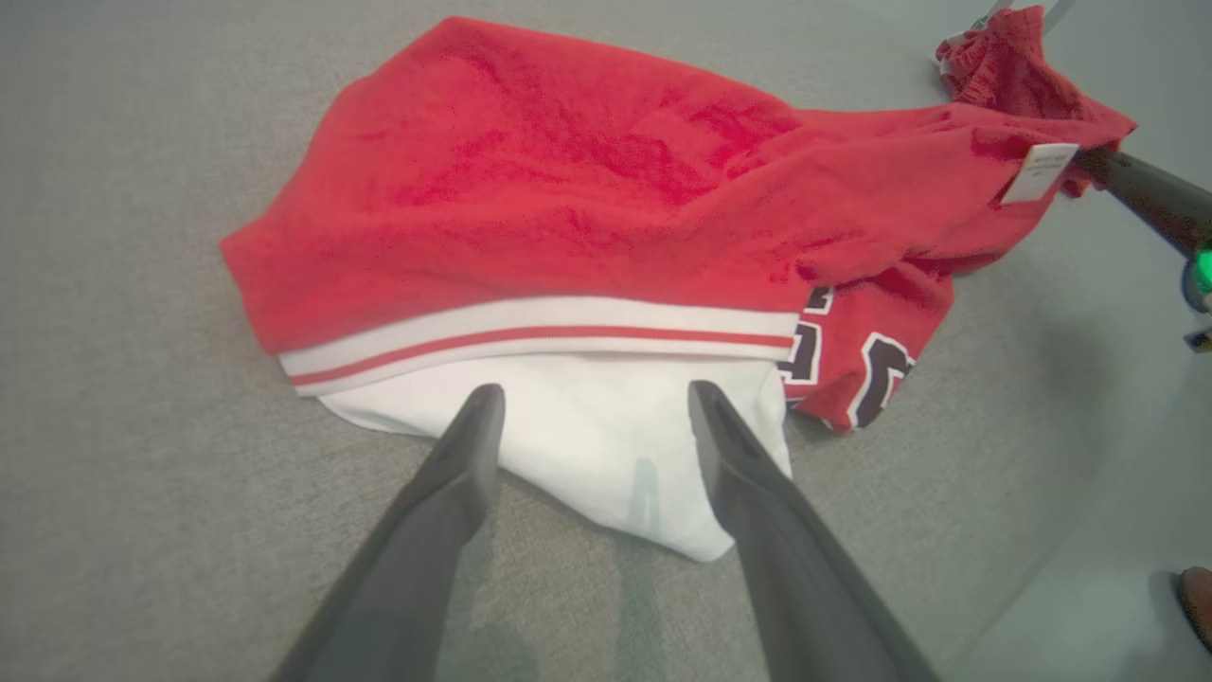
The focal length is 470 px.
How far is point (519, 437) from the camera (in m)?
0.14
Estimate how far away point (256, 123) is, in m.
0.19
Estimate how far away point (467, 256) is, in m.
0.14
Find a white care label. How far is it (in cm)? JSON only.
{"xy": [1049, 157], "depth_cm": 21.8}
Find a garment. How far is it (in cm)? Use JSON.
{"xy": [561, 224], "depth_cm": 14.3}
